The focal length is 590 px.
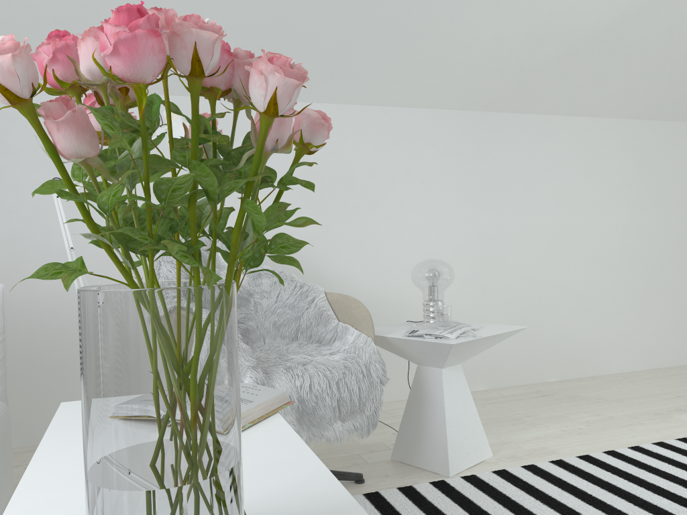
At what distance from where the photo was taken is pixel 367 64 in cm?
298

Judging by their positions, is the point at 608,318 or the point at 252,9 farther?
the point at 608,318

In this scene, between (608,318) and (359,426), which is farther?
(608,318)

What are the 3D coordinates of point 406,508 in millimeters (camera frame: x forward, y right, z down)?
(1929, 206, 815)

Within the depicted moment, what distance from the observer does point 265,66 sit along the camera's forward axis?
0.52 metres

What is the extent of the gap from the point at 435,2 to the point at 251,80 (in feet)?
8.13

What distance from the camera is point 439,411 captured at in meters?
2.26

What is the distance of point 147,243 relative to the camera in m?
0.55

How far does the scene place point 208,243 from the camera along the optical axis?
7.94 feet

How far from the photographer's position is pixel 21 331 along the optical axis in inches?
106

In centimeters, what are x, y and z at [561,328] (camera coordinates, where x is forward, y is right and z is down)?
(365, 134, 43)

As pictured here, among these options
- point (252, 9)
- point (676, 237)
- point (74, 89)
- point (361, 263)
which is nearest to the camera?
point (74, 89)

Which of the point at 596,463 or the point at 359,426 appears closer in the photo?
the point at 359,426

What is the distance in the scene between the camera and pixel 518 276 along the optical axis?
140 inches

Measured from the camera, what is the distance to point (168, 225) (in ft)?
1.94

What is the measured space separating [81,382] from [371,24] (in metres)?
2.52

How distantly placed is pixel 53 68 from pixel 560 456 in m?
2.31

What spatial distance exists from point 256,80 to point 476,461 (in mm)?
2096

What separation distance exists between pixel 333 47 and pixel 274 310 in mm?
1314

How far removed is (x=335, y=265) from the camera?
3.18 metres

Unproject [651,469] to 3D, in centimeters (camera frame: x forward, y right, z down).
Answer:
(219, 114, 78)

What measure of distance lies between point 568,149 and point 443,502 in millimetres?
2485

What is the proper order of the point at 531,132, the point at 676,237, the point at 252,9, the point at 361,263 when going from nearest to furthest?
the point at 252,9
the point at 361,263
the point at 531,132
the point at 676,237
